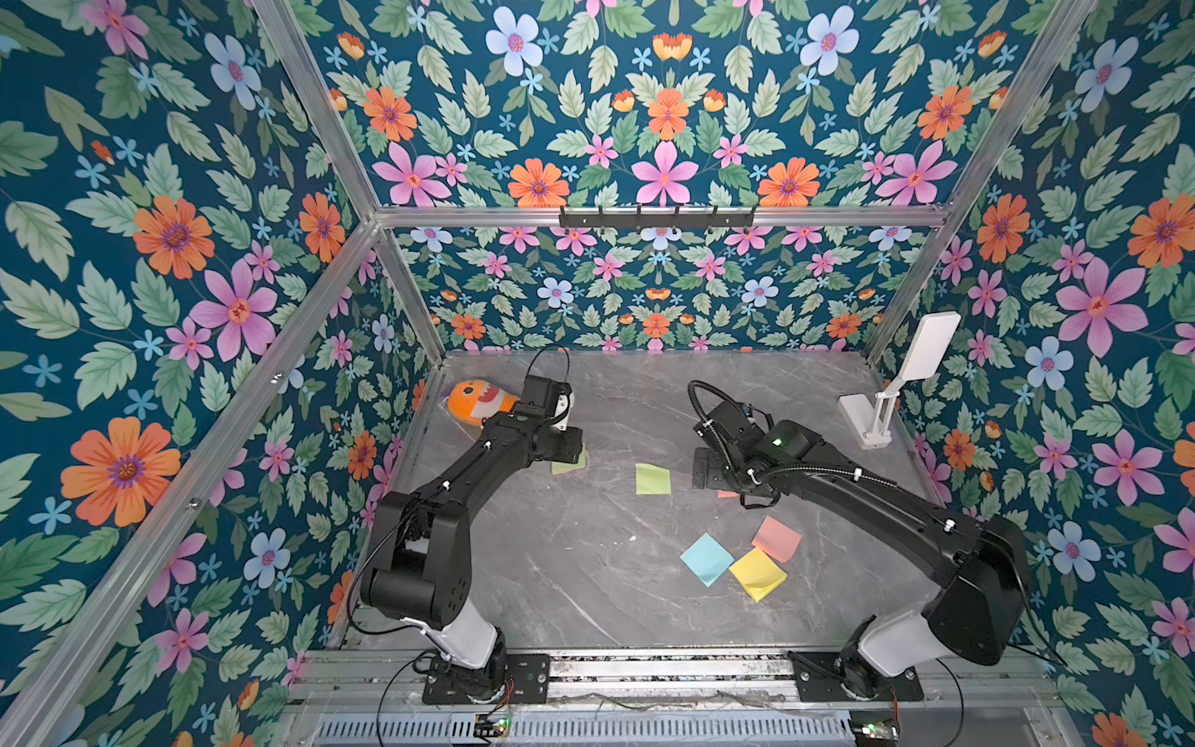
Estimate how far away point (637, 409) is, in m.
1.118
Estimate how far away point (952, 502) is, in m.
0.984
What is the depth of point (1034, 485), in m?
0.789
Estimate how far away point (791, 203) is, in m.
0.946
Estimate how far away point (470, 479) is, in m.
0.529
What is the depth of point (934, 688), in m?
0.739
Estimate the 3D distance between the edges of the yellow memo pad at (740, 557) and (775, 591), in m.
0.083
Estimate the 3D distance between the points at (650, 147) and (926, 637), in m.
0.868
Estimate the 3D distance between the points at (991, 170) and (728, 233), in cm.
49.3
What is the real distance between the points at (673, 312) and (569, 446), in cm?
50.6
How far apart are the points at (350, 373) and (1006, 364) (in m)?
1.256
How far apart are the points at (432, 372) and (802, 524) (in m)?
1.006
